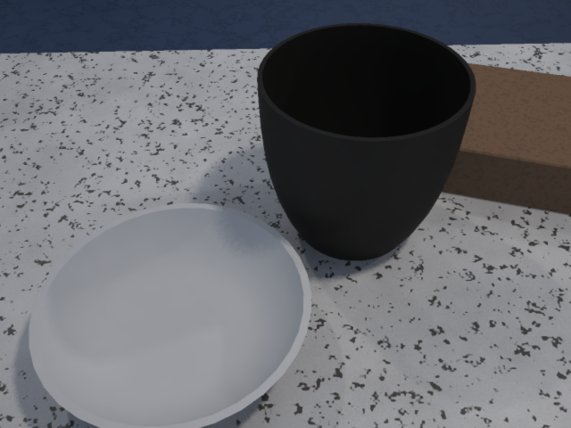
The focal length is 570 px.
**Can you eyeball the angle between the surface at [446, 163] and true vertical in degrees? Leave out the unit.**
4

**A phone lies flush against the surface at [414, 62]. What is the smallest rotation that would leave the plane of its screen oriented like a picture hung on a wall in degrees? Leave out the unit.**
1

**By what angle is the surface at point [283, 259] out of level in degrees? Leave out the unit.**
61

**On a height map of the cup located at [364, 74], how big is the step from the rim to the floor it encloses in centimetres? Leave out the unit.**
7.8

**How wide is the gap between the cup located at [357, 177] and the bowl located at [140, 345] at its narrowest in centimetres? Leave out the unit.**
1.0

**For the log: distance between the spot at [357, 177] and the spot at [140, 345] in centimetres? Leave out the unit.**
10.9

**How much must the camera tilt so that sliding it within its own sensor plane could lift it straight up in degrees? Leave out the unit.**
45

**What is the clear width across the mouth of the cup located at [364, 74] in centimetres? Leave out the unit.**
8.1

